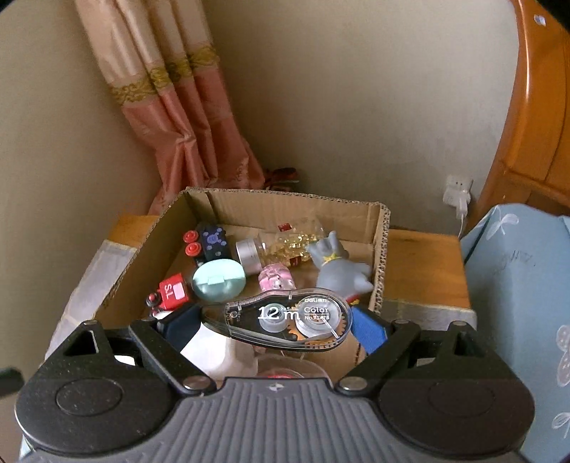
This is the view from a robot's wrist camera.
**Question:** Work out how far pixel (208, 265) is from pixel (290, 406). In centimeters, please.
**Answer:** 25.0 centimeters

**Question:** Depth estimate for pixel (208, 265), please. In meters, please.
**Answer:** 0.287 meters

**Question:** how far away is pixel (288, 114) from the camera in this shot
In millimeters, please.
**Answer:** 745 millimeters

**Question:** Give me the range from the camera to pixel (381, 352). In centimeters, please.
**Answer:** 7.0 centimeters

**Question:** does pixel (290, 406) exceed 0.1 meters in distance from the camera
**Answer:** no

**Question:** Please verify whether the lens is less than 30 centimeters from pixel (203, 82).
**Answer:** no

